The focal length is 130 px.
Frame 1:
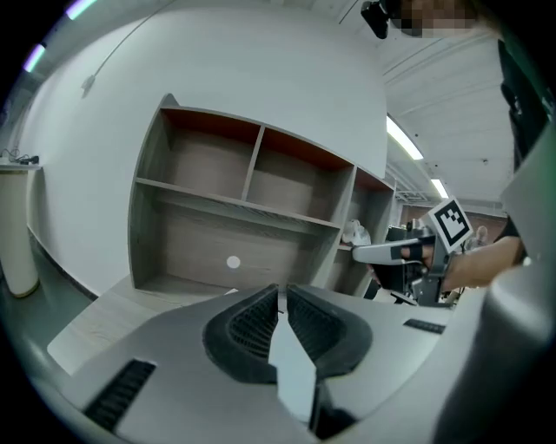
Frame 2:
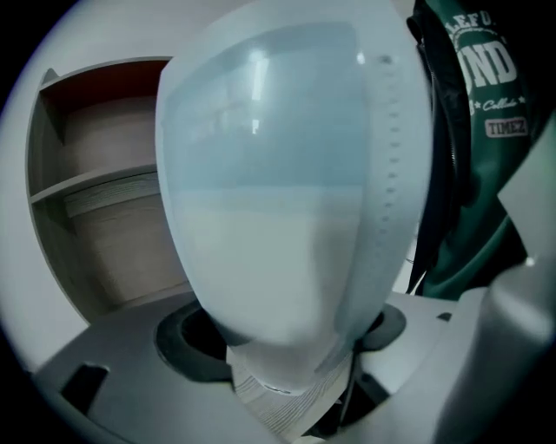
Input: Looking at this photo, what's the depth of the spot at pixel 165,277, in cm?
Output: approximately 30.3 cm
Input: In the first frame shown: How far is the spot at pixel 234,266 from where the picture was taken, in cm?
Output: approximately 46.7 cm
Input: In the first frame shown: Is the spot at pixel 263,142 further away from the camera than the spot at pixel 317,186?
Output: no
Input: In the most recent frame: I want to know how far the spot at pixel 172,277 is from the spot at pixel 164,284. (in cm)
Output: approximately 3.3 cm
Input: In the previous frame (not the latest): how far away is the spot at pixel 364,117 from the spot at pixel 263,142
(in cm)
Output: approximately 58.9 cm
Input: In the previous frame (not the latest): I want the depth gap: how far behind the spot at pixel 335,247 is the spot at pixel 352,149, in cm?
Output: approximately 10.8 cm
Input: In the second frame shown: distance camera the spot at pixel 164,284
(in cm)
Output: approximately 30.2 cm
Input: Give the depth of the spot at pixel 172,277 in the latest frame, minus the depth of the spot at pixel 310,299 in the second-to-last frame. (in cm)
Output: 24.1 cm
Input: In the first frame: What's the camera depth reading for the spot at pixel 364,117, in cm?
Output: approximately 50.8 cm
